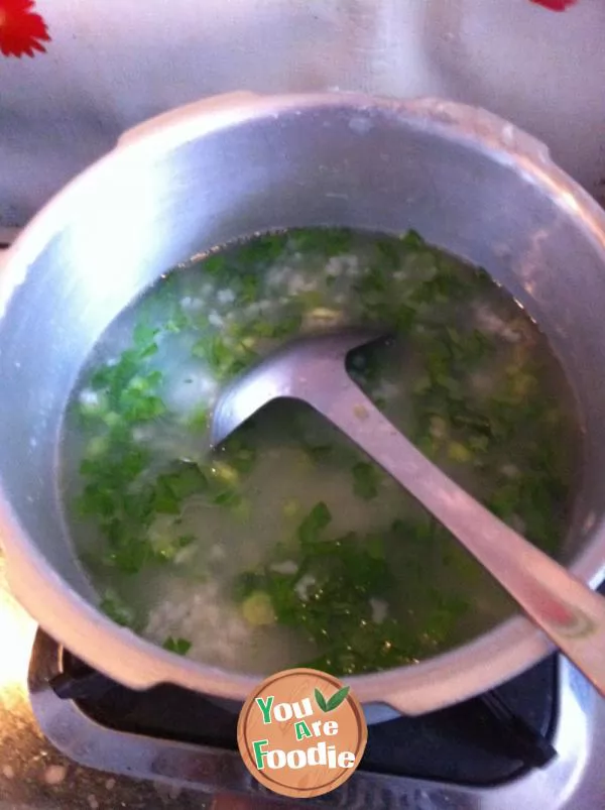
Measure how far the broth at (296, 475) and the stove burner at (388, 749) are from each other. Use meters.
0.12

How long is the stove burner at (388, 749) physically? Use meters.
0.19

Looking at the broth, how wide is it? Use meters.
0.22

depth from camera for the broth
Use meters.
0.52

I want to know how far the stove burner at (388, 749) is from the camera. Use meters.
0.47

